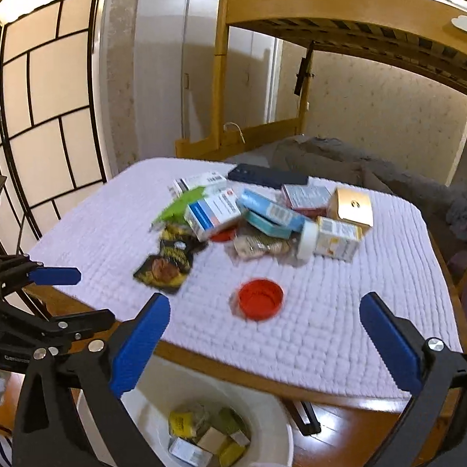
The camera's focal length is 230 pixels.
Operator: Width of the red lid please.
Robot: 4.9cm
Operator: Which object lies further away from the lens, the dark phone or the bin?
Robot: the dark phone
